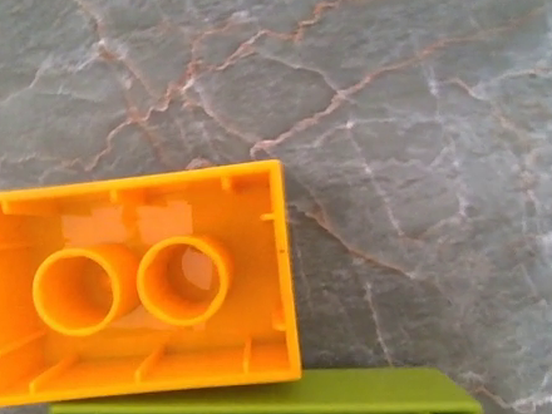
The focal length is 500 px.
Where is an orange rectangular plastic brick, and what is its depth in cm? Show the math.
Position in the image: (142, 284)
Edge pixels: (116, 181), (137, 391)
Size in pixels = √((137 - 116)² + (391 - 181)²) = 211 px
True size ≈ 3.2 cm
Depth = focal length × true size / size in pixels = 500 × 3.2 / 211 = 7.6 cm
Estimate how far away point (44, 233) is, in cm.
8.6
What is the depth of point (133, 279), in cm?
7.9
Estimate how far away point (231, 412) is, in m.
0.07
